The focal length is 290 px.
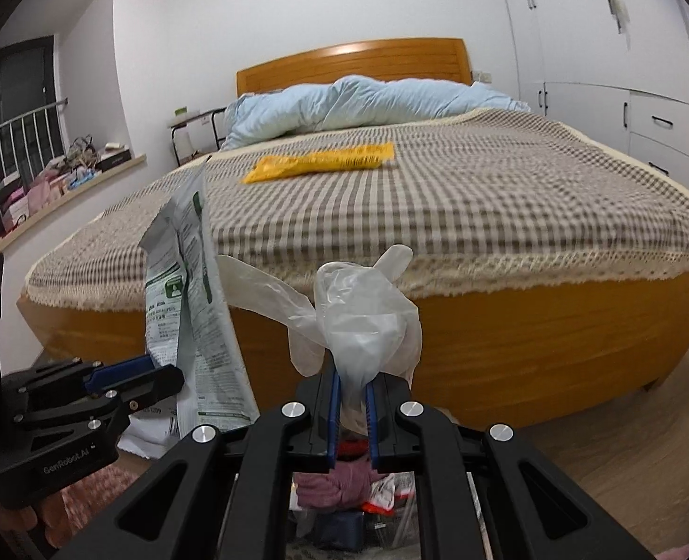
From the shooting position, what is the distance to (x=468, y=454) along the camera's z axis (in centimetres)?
6.1

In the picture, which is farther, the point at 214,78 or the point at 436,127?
the point at 214,78

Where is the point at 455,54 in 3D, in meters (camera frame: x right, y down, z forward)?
(0.798, -1.651, 1.525)

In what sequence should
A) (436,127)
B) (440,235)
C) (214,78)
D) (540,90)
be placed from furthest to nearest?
(214,78)
(540,90)
(436,127)
(440,235)

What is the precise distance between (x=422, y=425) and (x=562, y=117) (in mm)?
2019

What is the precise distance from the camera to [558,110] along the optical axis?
1.210m

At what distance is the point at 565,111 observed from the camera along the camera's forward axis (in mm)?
1129

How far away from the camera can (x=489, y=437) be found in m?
0.059

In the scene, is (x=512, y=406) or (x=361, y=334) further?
(x=512, y=406)

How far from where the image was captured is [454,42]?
1.472 m

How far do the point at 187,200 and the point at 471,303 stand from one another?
0.227 metres

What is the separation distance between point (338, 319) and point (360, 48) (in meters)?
2.275

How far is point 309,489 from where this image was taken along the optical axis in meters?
0.262

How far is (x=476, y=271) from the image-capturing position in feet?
0.715

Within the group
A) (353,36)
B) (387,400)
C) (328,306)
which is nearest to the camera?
(387,400)

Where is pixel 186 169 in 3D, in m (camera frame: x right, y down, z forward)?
(-0.606, -0.419, 0.929)

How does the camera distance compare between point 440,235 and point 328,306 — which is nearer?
point 328,306

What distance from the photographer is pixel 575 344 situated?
25.8 centimetres

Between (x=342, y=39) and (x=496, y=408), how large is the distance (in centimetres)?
237.5

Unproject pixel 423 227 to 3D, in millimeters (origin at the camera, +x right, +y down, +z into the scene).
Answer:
(64, -42, 226)

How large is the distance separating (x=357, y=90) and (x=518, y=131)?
2.053 ft

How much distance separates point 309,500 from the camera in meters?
0.256

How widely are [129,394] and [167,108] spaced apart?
2.476 m
